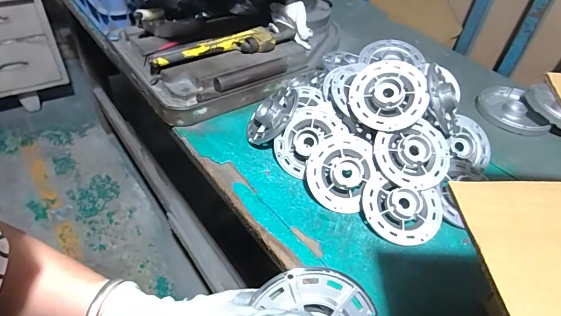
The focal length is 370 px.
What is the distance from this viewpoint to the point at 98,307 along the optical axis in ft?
0.90

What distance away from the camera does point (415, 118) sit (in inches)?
21.14

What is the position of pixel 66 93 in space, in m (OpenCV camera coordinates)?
(-1.061, -0.320, 1.841)

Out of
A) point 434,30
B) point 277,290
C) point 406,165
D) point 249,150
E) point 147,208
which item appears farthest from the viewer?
point 147,208

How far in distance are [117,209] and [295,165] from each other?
104.7cm

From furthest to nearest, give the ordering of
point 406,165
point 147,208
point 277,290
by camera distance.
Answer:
point 147,208, point 406,165, point 277,290

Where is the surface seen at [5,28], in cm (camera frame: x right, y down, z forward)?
(-105.2, -49.7, 142.5)

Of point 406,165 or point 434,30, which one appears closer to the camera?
point 406,165

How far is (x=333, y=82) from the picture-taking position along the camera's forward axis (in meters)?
0.60

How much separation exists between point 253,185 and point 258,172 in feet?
0.10

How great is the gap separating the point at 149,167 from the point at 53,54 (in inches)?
30.31

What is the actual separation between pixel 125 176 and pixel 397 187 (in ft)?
4.06

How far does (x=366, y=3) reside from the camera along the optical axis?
110.3 centimetres

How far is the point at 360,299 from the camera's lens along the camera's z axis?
0.951ft

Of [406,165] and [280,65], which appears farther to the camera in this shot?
[280,65]

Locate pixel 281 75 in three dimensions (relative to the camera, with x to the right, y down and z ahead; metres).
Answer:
(0.002, -0.157, 0.714)

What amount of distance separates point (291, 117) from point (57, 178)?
127.2 centimetres

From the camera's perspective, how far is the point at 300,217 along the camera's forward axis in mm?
517

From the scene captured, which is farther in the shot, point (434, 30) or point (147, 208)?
point (147, 208)

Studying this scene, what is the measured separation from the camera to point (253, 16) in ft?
2.73

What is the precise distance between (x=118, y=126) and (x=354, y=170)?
1069mm

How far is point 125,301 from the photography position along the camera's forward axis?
0.28 metres

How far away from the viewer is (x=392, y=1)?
1051 mm
